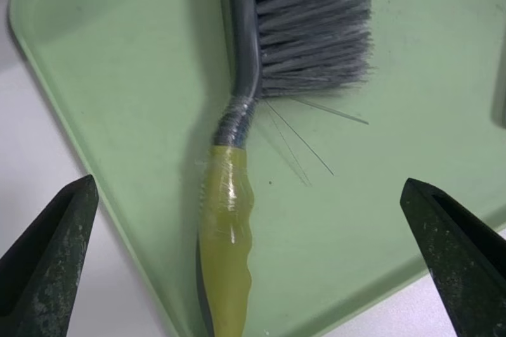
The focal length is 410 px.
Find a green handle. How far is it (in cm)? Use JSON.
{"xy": [227, 199], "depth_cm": 20.8}
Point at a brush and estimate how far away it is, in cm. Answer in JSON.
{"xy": [295, 14], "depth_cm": 20.7}
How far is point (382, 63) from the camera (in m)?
0.249
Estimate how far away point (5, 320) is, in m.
0.072
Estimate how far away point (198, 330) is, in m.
0.228
